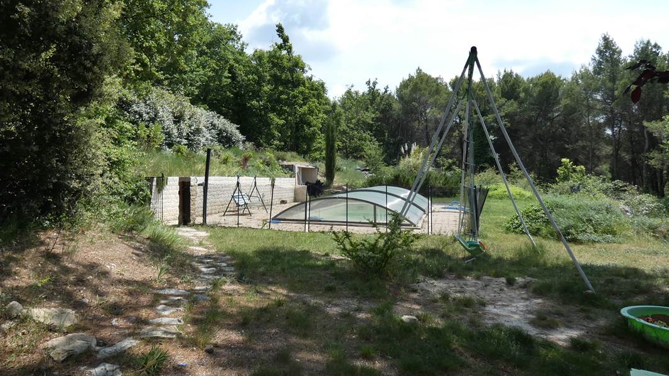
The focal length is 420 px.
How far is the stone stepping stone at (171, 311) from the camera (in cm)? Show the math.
Edge pixels: (155, 309), (183, 311)
True size ≈ 25.6 cm
Size in the image = sqrt((183 - 155)^2 + (311 - 309)^2) = 28 px
Distance from the camera = focal length * true size / size in the image = 420 * 25.6 / 28 = 384.0 cm
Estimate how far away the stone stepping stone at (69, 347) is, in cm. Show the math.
Edge pixels: (46, 353), (93, 336)
True size ≈ 33.6 cm
Size in the image = sqrt((93 - 46)^2 + (353 - 336)^2) = 50 px
Distance from the camera = focal length * true size / size in the image = 420 * 33.6 / 50 = 282.2 cm
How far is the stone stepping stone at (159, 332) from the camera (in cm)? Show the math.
Edge pixels: (140, 332), (178, 332)
True size ≈ 29.3 cm
Size in the image = 178 - 140 = 38 px
Distance from the camera = focal length * true size / size in the image = 420 * 29.3 / 38 = 323.8 cm
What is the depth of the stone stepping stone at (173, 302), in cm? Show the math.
Edge pixels: (159, 301), (185, 302)
True size ≈ 25.1 cm
Size in the image = sqrt((185 - 159)^2 + (302 - 301)^2) = 26 px
Distance from the camera = focal length * true size / size in the image = 420 * 25.1 / 26 = 405.5 cm
